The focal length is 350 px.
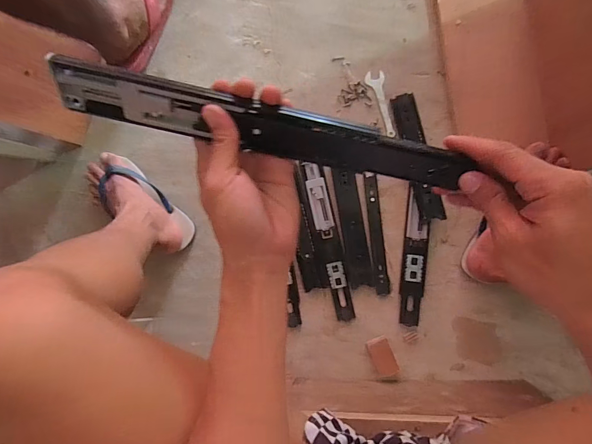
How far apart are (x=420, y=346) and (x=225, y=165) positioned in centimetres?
54.4

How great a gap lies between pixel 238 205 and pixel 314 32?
1.988 ft

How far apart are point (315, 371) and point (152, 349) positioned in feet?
1.471

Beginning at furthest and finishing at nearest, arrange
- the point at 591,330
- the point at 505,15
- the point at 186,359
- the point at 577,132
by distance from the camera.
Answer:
the point at 505,15 → the point at 577,132 → the point at 186,359 → the point at 591,330

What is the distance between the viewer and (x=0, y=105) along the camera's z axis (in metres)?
0.635

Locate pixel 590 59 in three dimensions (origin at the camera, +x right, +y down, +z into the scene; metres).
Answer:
(0.448, -0.246, 0.532)

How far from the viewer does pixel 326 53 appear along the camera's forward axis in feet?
2.367

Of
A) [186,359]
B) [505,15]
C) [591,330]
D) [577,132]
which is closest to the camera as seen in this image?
[591,330]

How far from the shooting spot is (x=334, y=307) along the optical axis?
2.186ft

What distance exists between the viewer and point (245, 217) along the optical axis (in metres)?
0.266

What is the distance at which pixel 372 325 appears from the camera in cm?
65.3

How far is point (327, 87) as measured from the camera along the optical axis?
2.331ft

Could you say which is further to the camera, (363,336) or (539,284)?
(363,336)

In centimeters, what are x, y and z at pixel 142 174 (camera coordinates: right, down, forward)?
(-31.6, -9.8, 73.6)

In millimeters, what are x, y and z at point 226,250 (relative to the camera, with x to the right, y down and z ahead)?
(-55, 23, 280)

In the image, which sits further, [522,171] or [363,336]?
[363,336]

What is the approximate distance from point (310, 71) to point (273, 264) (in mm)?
553

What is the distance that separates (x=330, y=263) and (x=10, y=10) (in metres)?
0.606

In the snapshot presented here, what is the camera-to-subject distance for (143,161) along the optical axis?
2.537 feet

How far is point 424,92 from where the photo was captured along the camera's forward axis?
68.6 cm

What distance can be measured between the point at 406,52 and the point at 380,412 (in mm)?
647

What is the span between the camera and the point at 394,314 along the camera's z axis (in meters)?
0.647
